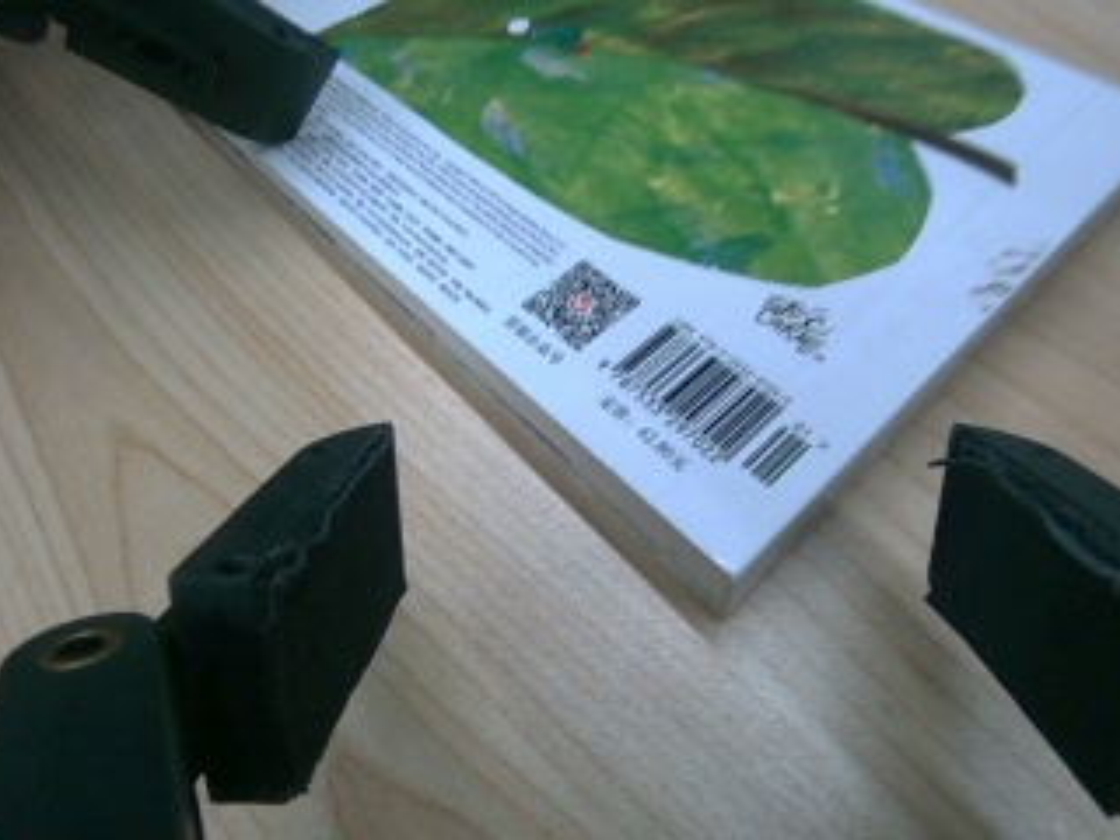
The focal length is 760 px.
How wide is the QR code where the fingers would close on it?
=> 1.3 centimetres
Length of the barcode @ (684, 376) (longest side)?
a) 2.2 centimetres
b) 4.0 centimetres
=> a)
